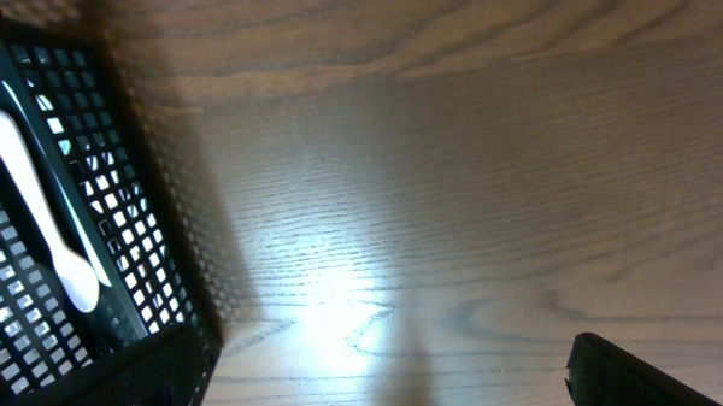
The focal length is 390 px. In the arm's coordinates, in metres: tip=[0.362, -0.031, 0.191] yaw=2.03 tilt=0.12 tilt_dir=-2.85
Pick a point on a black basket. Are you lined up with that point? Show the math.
Black basket: pixel (113, 216)
Where the gripper would land: (378, 178)
Offset right in the image ~ -0.162 m
Offset up in the image ~ -0.011 m
Image right, in the arm's axes = (cos(yaw), sin(yaw)) = (cos(2.03), sin(2.03)) = (-0.443, 0.896)
Image up, in the arm's axes = (-sin(yaw), cos(yaw)) = (-0.896, -0.443)
Move = offset right * image right + offset up * image up = -0.162 * (-0.443, 0.896) + (-0.011) * (-0.896, -0.443) = (0.082, -0.140) m
Goal = tip + move = (0.362, -0.031) + (0.082, -0.140) = (0.444, -0.171) m
Length of the move = sqrt(0.082**2 + (-0.140)**2) = 0.162 m
Lined up (within 0.02 m)? 0.162 >= 0.02, so no
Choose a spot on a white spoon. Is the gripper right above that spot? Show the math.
White spoon: pixel (74, 270)
Where the gripper would land: (378, 178)
Offset right in the image ~ -0.237 m
Offset up in the image ~ -0.071 m
Image right, in the arm's axes = (cos(yaw), sin(yaw)) = (cos(2.03), sin(2.03)) = (-0.443, 0.896)
Image up, in the arm's axes = (-sin(yaw), cos(yaw)) = (-0.896, -0.443)
Move = offset right * image right + offset up * image up = -0.237 * (-0.443, 0.896) + (-0.071) * (-0.896, -0.443) = (0.169, -0.181) m
Goal = tip + move = (0.362, -0.031) + (0.169, -0.181) = (0.531, -0.212) m
Length of the move = sqrt(0.169**2 + (-0.181)**2) = 0.248 m
Lined up (within 0.02 m)? 0.248 >= 0.02, so no
